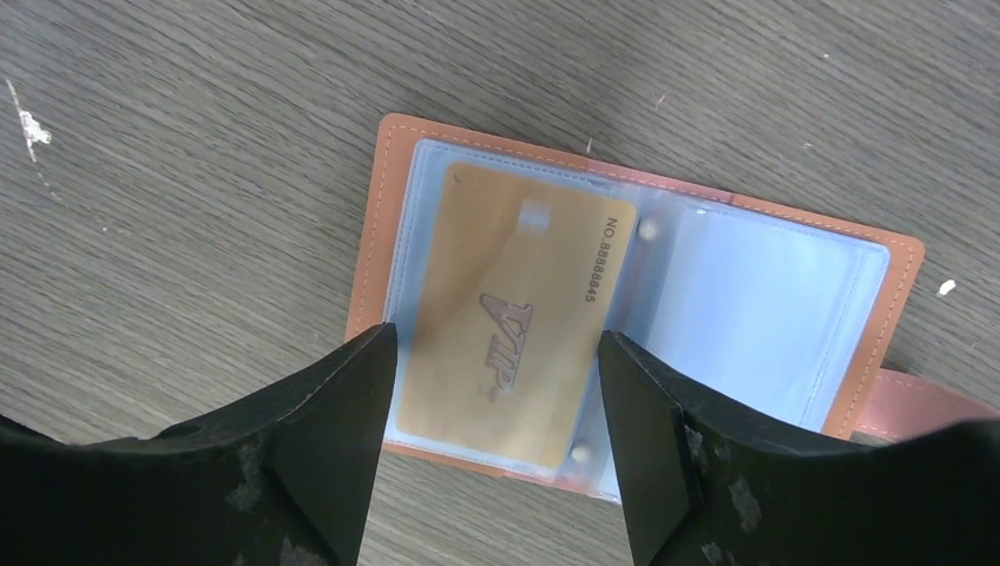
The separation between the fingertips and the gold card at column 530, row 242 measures 3.1 centimeters.
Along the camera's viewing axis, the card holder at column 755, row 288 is 14.7 centimeters out.
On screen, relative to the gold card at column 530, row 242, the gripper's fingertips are lower.
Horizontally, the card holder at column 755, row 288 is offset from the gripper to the right.
